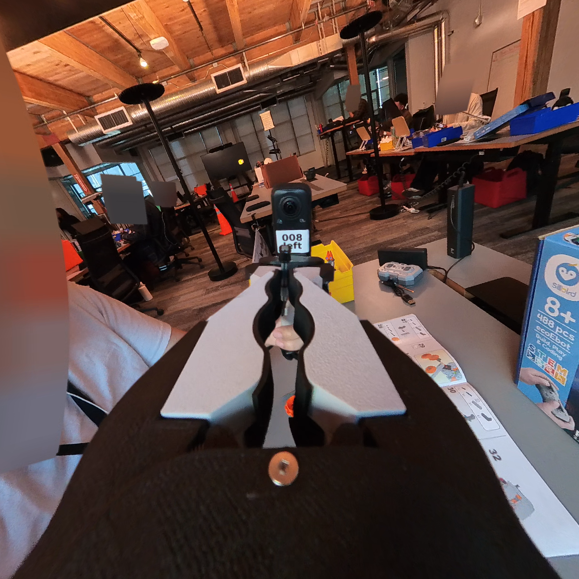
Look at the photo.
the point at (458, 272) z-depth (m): 0.63
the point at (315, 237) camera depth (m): 3.44
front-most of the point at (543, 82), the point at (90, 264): point at (90, 264)
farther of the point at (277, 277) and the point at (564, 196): point at (564, 196)
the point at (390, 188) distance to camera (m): 4.14
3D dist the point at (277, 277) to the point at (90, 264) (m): 2.62
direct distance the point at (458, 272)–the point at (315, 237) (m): 2.89
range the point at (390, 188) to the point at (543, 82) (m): 1.89
